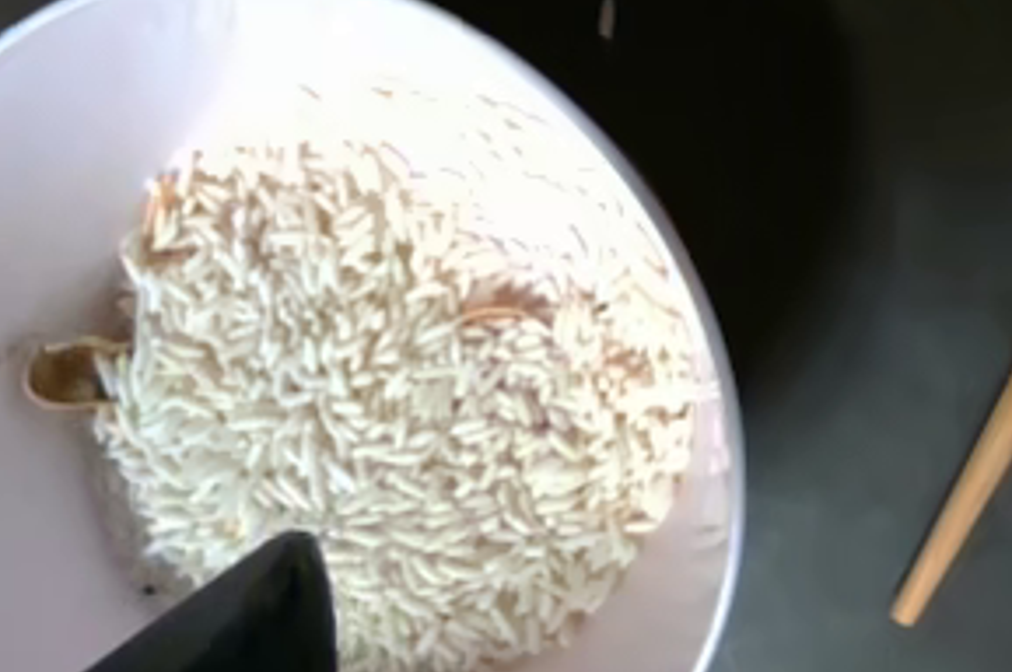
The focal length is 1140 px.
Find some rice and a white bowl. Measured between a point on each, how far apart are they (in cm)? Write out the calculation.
Rice: pixel (400, 386), depth: about 17.1 cm
White bowl: pixel (99, 89), depth: about 14.9 cm
Difference in the image plane: about 5.5 cm
Depth difference = 17.1 - 14.9 = 2.2 cm
Total distance = sqrt(difference in the image plane^2 + depth difference^2) = sqrt(5.5^2 + 2.2^2) = 5.9 cm
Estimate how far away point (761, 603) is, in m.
0.18
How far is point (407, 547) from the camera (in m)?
0.17
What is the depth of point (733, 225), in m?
0.17
